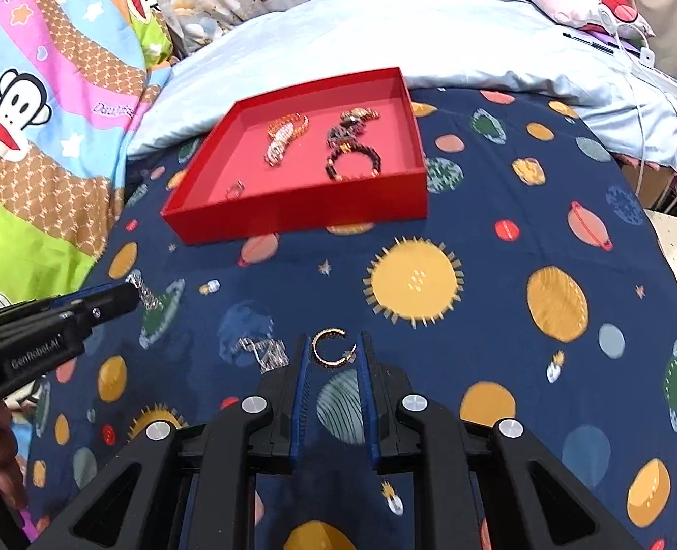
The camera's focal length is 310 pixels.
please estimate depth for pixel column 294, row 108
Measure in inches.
15.8 in

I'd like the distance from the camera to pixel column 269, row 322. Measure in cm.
23.3 cm

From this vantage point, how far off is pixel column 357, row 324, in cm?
21.5 cm

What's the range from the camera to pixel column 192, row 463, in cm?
6.3 cm

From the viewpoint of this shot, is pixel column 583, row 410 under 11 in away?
yes

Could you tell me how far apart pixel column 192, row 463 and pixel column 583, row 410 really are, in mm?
208 mm

